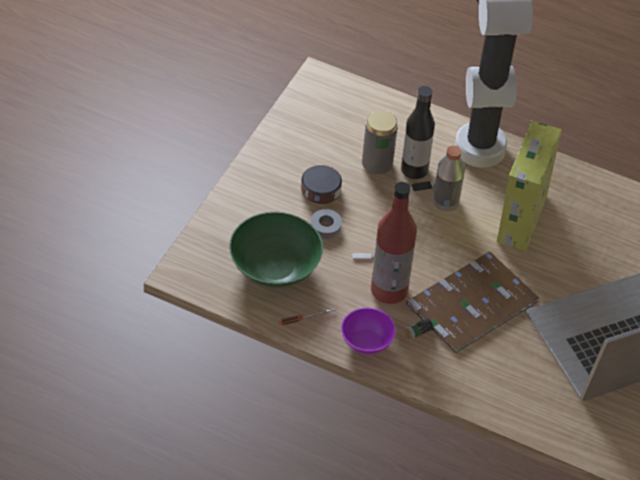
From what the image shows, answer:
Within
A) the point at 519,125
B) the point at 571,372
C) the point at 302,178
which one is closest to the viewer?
the point at 571,372

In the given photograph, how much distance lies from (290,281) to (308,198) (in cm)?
27.0

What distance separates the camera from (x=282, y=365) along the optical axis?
4.349m

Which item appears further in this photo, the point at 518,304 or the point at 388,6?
the point at 388,6

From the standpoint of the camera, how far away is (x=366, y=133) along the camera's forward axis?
3749 millimetres

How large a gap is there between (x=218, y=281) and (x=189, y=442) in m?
0.703

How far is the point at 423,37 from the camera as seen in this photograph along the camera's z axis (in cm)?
511.4

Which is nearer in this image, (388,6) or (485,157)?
(485,157)

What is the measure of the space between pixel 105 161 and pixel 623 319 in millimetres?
1676

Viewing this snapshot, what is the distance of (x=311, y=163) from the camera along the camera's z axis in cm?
383.1

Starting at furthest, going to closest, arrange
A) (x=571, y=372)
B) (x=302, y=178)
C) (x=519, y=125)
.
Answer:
(x=519, y=125) > (x=302, y=178) > (x=571, y=372)

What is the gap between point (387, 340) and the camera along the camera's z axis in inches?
138.49

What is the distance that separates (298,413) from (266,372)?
0.456 feet

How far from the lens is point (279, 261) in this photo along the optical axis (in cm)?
364.8

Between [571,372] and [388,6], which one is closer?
[571,372]

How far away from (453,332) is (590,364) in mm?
270

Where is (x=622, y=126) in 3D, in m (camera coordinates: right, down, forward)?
(0.818, -0.307, 4.928)

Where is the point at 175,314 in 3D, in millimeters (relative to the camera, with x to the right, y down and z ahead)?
(-351, 181, 4432)

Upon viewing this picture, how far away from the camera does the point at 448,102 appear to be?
4953 millimetres

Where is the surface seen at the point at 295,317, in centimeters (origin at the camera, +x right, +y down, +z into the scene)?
(-4.8, 15.1, 354.8)

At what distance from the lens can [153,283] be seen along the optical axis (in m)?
3.600

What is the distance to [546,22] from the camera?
518.1cm

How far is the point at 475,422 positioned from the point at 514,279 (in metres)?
0.355
